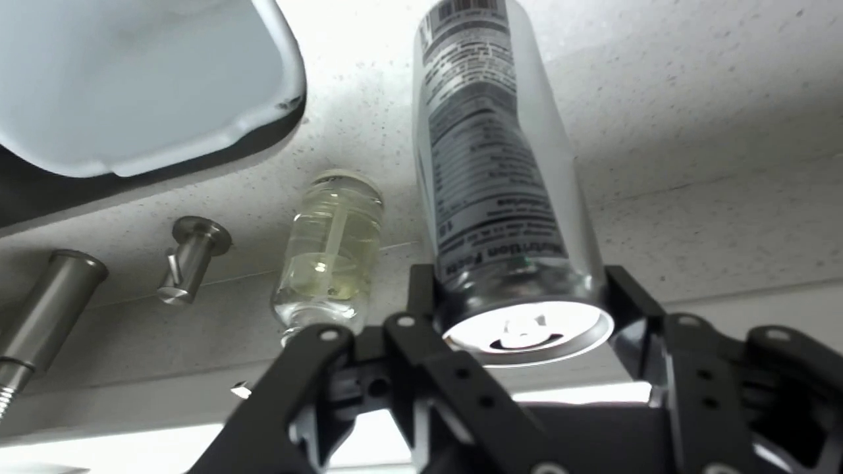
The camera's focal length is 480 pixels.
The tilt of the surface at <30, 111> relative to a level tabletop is 87 degrees.
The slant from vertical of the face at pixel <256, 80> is 35 degrees.
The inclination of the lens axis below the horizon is 41 degrees.
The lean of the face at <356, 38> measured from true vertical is 90 degrees.
